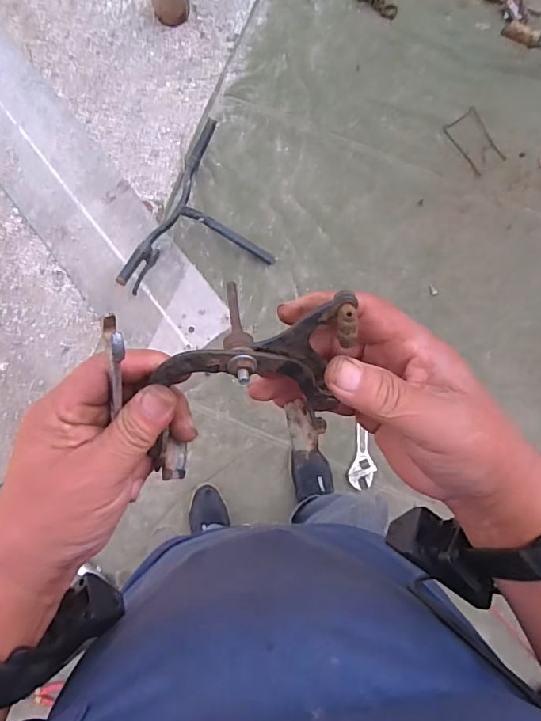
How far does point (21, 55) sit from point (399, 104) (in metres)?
1.073

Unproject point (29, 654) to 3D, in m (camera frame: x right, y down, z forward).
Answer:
(-0.128, 0.156, 0.254)

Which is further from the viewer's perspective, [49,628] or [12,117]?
[12,117]

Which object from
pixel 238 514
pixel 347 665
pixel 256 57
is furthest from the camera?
pixel 256 57

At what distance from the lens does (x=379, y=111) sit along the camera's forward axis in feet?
4.599

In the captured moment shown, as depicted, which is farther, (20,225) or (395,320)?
(20,225)

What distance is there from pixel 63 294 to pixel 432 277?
40.35 inches

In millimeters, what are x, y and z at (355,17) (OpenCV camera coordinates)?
(239, -977, 1400)

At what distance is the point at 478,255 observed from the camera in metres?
1.372

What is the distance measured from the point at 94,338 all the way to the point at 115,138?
1.873 ft

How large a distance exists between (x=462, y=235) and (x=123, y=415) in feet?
4.377

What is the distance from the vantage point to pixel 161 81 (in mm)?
1387

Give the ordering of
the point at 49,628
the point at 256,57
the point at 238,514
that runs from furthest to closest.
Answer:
the point at 256,57
the point at 238,514
the point at 49,628

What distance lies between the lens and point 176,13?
1.318 meters

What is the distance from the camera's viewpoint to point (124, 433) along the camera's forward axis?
0.820 ft

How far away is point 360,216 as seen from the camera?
1.381 m

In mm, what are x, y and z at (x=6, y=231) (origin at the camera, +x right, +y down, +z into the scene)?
(-732, -358, 1321)

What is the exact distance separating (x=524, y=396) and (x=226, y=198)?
3.124 feet

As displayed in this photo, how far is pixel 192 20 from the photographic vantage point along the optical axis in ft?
4.584

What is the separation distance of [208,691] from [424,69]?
5.282 ft

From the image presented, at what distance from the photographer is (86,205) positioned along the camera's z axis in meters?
1.334

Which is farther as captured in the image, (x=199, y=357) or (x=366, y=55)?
(x=366, y=55)

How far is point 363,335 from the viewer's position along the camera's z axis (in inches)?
10.21
